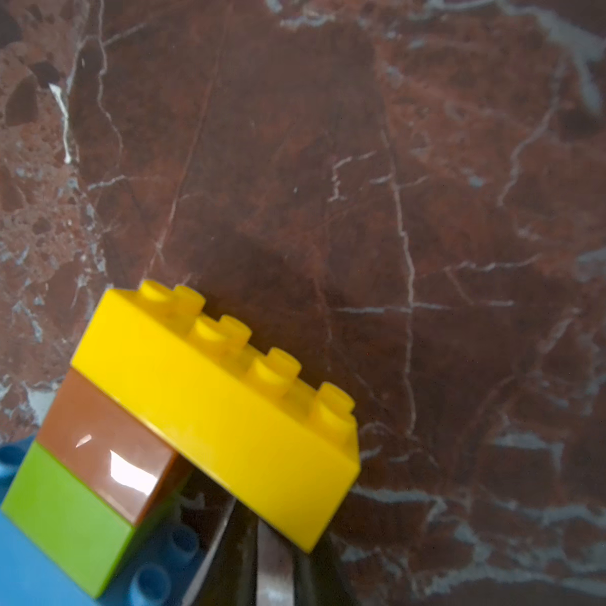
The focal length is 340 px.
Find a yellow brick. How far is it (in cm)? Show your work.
Position in the image: (268, 434)
Opposite edges: (102, 297), (348, 490)
Span in pixels = sqrt((348 - 102)^2 + (490 - 297)^2) = 313 px
True span ≈ 6.3 cm
Depth = focal length * true span / span in pixels = 340 * 6.3 / 313 = 6.8 cm
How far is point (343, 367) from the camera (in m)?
0.096
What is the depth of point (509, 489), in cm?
8.6
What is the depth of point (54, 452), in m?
0.078
